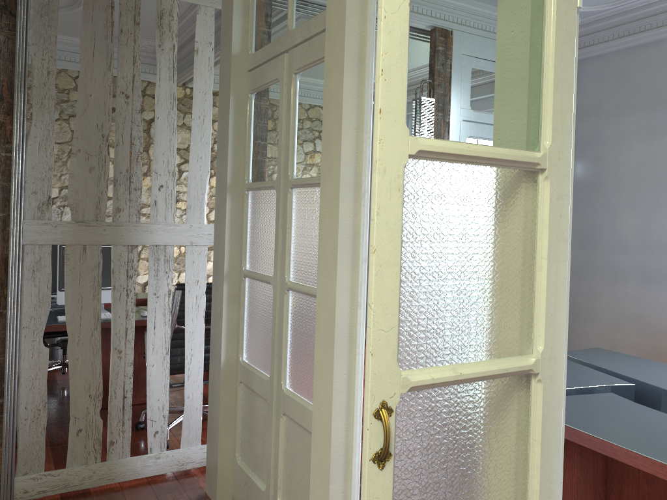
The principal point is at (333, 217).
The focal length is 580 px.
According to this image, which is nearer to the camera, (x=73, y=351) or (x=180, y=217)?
(x=73, y=351)

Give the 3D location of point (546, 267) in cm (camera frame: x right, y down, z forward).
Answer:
(45, 10, 122)

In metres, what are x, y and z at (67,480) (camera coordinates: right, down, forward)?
(-1.34, 1.33, 2.91)

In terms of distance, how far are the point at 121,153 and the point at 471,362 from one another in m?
2.42

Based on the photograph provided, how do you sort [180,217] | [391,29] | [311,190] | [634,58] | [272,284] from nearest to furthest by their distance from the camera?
[391,29]
[311,190]
[272,284]
[634,58]
[180,217]

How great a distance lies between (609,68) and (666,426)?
116 inches

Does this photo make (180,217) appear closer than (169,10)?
No

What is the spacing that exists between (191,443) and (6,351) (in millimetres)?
1101

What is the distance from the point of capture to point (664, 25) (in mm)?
3944

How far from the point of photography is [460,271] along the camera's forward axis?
1123 millimetres

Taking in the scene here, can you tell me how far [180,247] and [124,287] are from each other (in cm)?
306

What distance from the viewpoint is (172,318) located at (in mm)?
3528

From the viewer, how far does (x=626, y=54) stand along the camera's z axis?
4.26 meters

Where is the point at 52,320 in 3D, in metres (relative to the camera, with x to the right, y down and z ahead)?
(-1.80, 0.66, 3.70)

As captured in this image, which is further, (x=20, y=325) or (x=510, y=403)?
(x=20, y=325)

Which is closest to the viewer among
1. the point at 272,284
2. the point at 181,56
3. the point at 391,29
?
the point at 391,29

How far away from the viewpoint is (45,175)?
2848 millimetres

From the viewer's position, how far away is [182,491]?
301 centimetres

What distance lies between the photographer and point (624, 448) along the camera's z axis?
6.90 ft

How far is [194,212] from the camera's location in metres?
3.22

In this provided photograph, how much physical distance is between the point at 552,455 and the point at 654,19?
12.3 feet

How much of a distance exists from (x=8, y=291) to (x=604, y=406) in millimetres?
2803

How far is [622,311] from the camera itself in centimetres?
423
